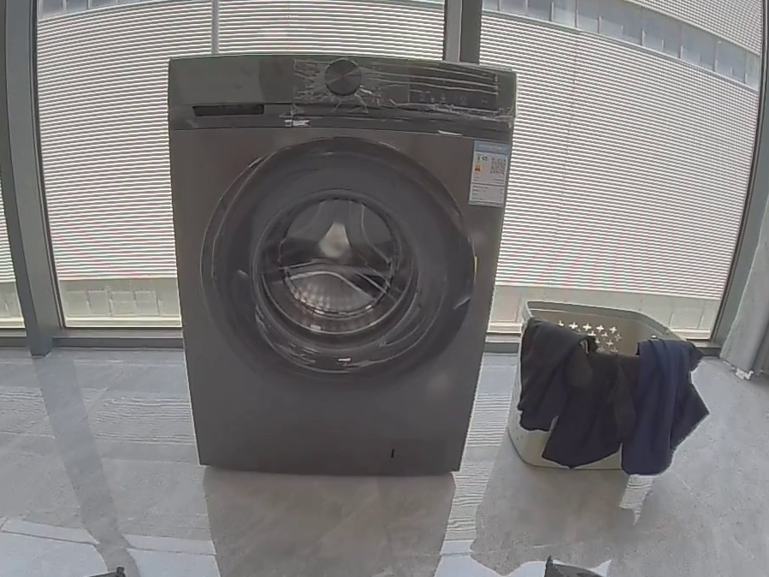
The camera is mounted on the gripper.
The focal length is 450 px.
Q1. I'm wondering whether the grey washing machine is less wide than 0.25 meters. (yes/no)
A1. No.

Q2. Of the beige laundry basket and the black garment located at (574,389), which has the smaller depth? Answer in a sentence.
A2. The black garment is closer to the camera.

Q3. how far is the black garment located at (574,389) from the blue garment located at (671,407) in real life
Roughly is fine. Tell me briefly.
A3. Best guess: 0.25 meters.

